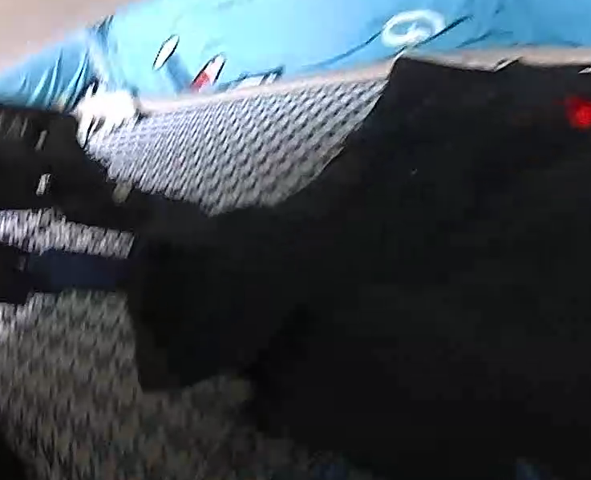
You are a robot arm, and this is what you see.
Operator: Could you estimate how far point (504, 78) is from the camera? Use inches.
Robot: Roughly 19.2 in.
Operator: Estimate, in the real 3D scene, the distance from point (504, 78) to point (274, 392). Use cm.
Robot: Roughly 35.9 cm.
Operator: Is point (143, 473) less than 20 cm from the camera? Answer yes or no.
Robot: No.
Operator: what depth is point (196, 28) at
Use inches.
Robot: Roughly 33.3 in.
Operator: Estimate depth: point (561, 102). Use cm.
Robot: Roughly 39.3 cm.
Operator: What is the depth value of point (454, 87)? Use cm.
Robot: Roughly 47.9 cm.
